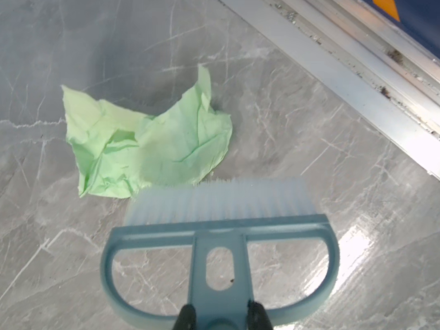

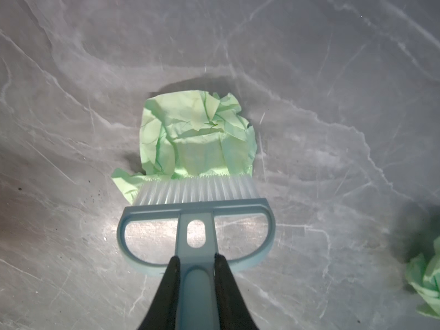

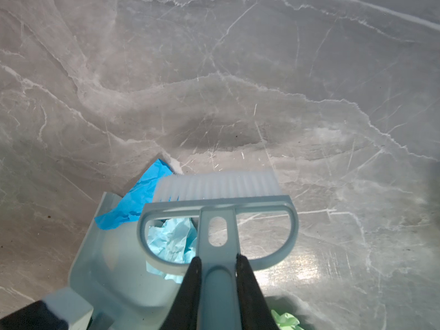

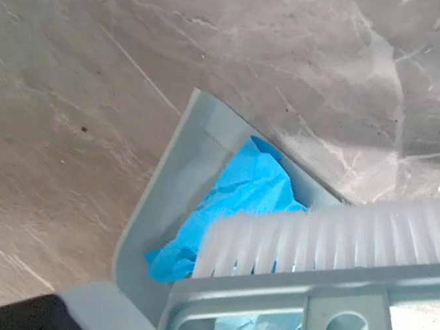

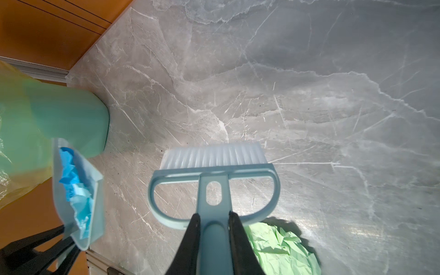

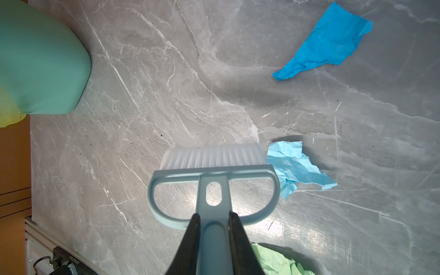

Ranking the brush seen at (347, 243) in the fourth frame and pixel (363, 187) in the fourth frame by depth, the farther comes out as pixel (363, 187) in the fourth frame.
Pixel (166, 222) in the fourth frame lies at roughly 26.1 cm from the camera.
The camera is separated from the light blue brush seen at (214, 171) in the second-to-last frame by 11.2 cm.
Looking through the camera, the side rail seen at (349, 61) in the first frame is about 21.4 cm away.
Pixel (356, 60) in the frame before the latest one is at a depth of 18.1 cm.
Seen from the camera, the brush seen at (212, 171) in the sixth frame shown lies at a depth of 11.5 cm.
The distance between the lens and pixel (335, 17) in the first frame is 23.2 cm.
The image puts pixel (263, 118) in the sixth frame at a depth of 22.5 cm.
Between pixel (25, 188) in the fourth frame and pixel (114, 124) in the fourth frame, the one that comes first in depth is pixel (114, 124) in the fourth frame.
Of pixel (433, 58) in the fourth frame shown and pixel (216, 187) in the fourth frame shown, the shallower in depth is pixel (433, 58) in the fourth frame shown.
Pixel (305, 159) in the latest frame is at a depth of 19.7 cm.
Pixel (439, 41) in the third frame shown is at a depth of 17.6 cm.
